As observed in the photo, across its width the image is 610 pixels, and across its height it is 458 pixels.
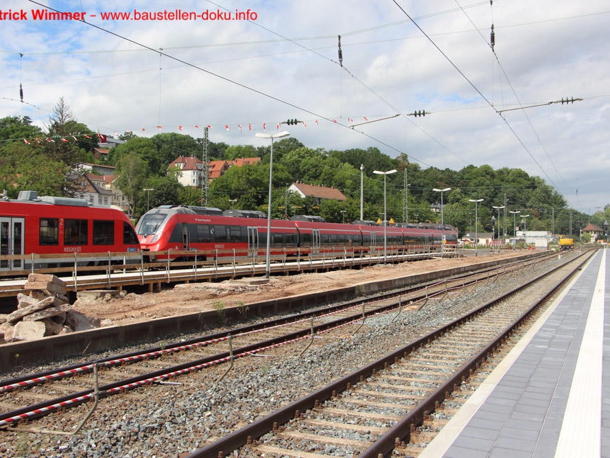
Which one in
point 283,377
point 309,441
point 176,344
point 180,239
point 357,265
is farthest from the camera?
point 357,265

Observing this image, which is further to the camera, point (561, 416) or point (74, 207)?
point (74, 207)

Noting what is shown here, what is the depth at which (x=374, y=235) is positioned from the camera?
47170 mm

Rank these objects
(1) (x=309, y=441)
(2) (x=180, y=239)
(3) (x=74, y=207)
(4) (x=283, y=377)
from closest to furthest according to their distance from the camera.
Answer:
(1) (x=309, y=441) → (4) (x=283, y=377) → (3) (x=74, y=207) → (2) (x=180, y=239)

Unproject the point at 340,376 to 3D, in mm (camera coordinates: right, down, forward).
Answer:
(596, 2470, 8807)

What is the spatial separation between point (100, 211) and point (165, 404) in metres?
16.5

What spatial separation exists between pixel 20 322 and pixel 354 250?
96.2ft

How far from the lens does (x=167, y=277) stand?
65.6 ft

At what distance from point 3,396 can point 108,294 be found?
9.21 m

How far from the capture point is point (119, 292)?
678 inches

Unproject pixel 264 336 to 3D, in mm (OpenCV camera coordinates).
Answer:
(-986, 2623, 12774)

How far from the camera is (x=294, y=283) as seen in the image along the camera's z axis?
2451cm

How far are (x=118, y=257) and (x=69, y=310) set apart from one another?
8347 millimetres

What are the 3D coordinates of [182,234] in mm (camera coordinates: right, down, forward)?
(-6233, 283, 26573)

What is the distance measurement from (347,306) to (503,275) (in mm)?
19494

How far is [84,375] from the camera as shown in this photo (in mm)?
8853

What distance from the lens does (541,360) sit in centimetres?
948

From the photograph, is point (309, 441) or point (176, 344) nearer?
point (309, 441)

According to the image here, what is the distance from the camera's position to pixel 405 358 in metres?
10.2

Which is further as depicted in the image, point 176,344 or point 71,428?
point 176,344

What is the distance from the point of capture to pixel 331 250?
3469cm

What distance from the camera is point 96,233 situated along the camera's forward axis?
71.6 feet

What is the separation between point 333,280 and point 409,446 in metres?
21.5
